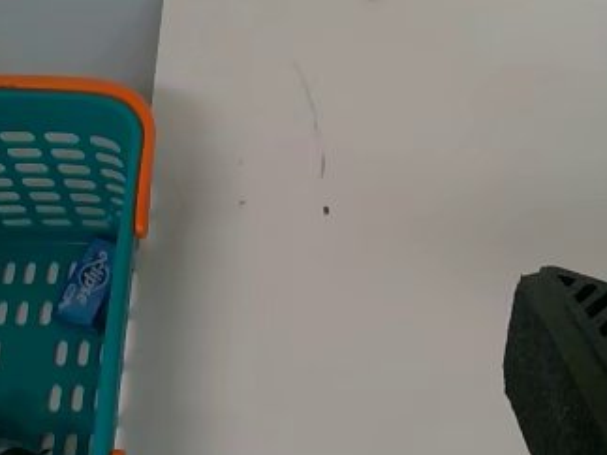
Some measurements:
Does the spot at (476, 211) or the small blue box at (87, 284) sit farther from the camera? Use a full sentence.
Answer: Given the spot at (476, 211) and the small blue box at (87, 284), the farther one from the lens is the small blue box at (87, 284).
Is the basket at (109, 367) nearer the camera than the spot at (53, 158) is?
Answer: yes
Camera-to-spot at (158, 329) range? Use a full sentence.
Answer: The estimated depth of the spot at (158, 329) from the camera is 46.7 cm.
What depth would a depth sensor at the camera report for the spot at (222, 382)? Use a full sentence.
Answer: The camera sees the spot at (222, 382) at a depth of 45.1 cm.
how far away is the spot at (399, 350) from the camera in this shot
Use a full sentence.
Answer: The distance from the camera to the spot at (399, 350) is 46.2 cm.
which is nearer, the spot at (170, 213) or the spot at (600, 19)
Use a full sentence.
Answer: Comparing the spot at (170, 213) with the spot at (600, 19), the nearer to the camera is the spot at (170, 213).
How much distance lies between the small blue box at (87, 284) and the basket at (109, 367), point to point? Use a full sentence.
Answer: In the real scene, the small blue box at (87, 284) and the basket at (109, 367) are separated by 22.9 cm, point to point.
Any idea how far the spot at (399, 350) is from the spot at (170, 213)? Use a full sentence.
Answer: In the real scene, the spot at (399, 350) and the spot at (170, 213) are separated by 18.1 cm, point to point.
